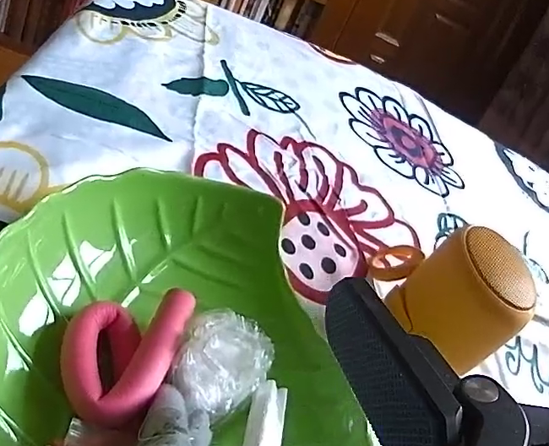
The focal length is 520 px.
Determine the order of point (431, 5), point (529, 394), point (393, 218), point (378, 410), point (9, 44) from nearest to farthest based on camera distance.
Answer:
point (378, 410)
point (529, 394)
point (393, 218)
point (9, 44)
point (431, 5)

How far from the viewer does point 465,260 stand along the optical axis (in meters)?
0.264

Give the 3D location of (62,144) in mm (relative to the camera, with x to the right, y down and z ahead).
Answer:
(-128, -47, 294)

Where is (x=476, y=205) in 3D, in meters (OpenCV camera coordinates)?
(0.208, -0.010, 0.504)

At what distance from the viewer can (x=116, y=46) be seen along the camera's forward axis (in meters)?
0.404

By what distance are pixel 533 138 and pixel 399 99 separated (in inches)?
52.70

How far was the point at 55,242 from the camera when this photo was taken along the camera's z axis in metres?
0.217

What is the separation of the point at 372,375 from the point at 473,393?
0.024 meters

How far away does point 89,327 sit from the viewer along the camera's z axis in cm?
20.4

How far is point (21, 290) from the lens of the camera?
19.4 centimetres

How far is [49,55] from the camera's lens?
356mm

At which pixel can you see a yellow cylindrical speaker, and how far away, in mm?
[465, 304], 259 mm

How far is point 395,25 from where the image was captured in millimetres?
1812

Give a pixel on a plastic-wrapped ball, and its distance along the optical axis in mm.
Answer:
[225, 359], 209 mm

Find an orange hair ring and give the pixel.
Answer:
(398, 262)

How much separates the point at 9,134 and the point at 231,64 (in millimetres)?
245

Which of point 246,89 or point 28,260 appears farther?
point 246,89

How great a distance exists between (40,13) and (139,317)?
5.446ft

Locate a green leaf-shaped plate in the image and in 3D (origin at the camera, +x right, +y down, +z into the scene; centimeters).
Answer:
(43,236), at (-9.8, 0.8, 20.9)

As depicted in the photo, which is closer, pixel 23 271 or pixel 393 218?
pixel 23 271

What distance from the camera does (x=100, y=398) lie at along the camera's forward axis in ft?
0.585
